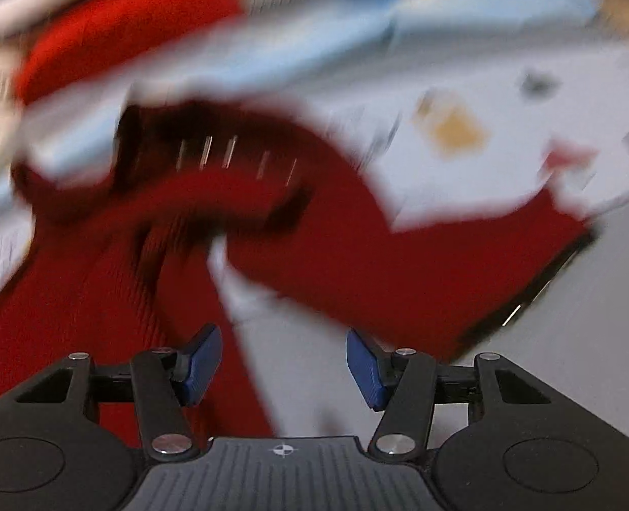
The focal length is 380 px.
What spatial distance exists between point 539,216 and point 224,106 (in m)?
0.336

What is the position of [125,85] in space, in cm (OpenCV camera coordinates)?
(-41.5, -37.8, 70.8)

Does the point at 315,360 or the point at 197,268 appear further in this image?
the point at 197,268

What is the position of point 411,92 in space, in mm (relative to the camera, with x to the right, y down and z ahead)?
(135, -220, 472)

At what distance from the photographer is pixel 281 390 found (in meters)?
0.265

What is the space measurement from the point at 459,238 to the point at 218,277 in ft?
0.699

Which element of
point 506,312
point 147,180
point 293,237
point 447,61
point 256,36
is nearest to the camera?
point 506,312

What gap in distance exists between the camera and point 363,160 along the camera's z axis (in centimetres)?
40.5

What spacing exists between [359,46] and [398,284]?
498 millimetres

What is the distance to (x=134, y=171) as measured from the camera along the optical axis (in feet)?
1.301

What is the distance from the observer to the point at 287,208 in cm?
34.8

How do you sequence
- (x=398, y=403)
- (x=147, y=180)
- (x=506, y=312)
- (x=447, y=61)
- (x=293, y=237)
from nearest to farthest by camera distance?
1. (x=398, y=403)
2. (x=506, y=312)
3. (x=293, y=237)
4. (x=147, y=180)
5. (x=447, y=61)

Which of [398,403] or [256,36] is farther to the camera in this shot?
[256,36]

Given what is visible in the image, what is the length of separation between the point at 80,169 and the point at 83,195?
28.6 centimetres

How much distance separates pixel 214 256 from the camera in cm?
35.4

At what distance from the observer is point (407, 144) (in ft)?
1.327

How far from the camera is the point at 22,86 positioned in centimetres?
62.1

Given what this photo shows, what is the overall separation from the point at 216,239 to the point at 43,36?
80.4cm

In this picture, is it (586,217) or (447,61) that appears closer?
(586,217)

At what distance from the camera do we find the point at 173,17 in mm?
625

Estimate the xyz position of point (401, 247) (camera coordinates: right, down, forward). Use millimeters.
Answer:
(67, -6, 288)

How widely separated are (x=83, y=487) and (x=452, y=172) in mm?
382

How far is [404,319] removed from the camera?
0.818 feet
